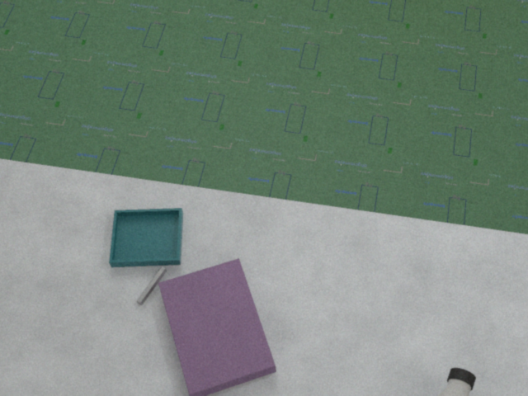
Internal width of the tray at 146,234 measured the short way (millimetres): 68
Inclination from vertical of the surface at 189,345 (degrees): 90
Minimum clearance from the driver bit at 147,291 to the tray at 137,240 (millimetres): 4
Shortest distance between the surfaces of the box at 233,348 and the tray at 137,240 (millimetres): 25
